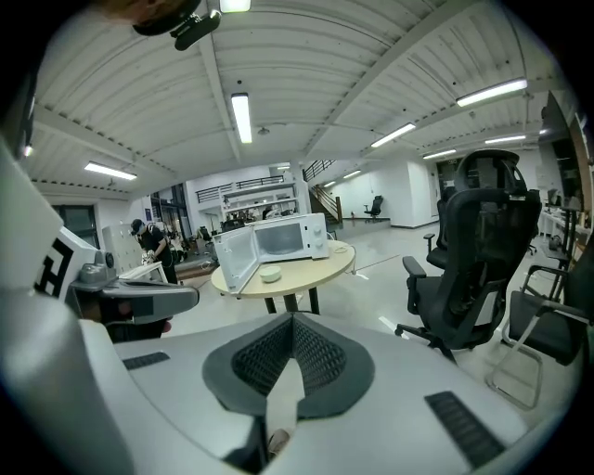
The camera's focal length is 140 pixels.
> Would you say the point at <388, 277> sits under 0.7 meters away from the camera? Return a boolean.
False
> Is the point at <362, 134> set back farther from the camera than the point at <364, 150>? Return a boolean.
False
> How far back from the lens is the point at <353, 258> (m)? Digits only.
0.8
> What is the distance between the point at <353, 258> and the point at <388, 277>, measured point to point (m)? Digits only.
1.5
> Which lies at a shorter distance from the camera: the point at <419, 211> or the point at <168, 303>?
point at <168, 303>
> the depth at the point at <377, 142> (m)? Digits only.
2.7
